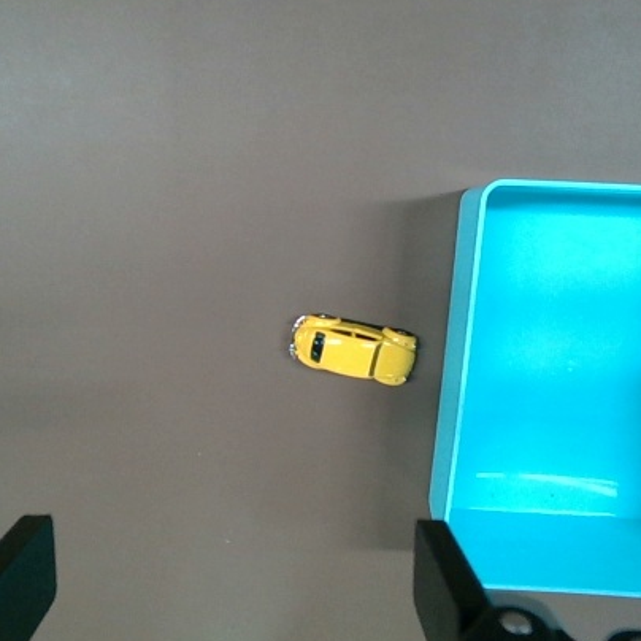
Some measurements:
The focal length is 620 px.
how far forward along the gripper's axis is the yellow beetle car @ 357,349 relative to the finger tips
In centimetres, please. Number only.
35.2
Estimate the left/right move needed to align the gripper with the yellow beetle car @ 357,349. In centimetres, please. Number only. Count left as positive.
-7.8
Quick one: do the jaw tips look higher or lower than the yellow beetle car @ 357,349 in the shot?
lower
